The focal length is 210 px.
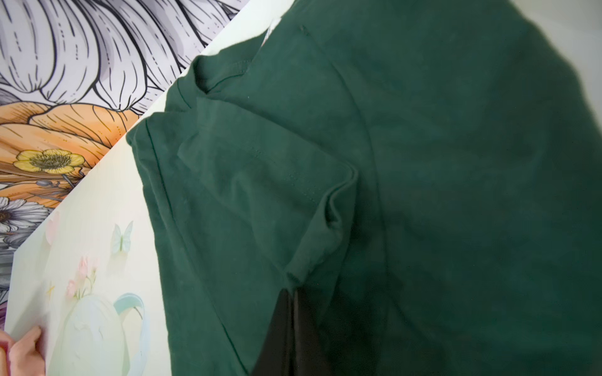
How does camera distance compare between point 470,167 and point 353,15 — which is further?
point 353,15

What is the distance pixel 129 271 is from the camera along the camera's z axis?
225mm

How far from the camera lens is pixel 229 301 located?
0.450 ft

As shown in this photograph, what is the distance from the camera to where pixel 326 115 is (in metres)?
0.125

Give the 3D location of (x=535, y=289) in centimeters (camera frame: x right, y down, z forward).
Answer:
(8.7, 3.7, 7.6)

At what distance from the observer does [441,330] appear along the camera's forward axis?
0.090 m

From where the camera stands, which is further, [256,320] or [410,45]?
[256,320]

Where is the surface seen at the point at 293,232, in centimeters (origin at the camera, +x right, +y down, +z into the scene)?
(-0.1, 2.7, 11.9)

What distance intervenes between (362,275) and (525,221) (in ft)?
0.219

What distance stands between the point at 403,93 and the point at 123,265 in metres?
0.304

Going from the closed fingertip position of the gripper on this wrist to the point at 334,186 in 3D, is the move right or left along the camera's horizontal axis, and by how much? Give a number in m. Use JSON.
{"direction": "right", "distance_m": 0.021}

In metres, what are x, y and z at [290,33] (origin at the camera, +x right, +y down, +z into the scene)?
(-0.003, -0.100, 0.152)

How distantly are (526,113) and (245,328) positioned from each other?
17.2 cm

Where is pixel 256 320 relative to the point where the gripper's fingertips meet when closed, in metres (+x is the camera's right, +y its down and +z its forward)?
(-0.023, 0.029, 0.033)

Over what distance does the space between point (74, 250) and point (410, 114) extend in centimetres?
43.7

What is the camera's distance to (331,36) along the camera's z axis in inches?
5.17

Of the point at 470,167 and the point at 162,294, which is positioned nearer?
the point at 470,167

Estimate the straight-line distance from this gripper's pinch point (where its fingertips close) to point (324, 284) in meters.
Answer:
0.020

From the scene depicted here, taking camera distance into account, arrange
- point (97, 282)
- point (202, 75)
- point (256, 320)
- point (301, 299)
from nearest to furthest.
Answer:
point (301, 299) < point (256, 320) < point (202, 75) < point (97, 282)

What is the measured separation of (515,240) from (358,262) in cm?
6.1

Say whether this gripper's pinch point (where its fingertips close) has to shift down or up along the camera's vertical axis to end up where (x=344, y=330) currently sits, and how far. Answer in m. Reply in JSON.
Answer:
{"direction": "down", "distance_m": 0.020}

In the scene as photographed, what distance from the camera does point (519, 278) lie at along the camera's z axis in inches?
3.09

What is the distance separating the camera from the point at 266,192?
12.9 cm

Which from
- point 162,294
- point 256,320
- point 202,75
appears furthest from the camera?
point 202,75

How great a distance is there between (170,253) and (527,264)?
21.6 cm

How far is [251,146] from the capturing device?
0.147 metres

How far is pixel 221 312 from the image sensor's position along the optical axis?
0.138m
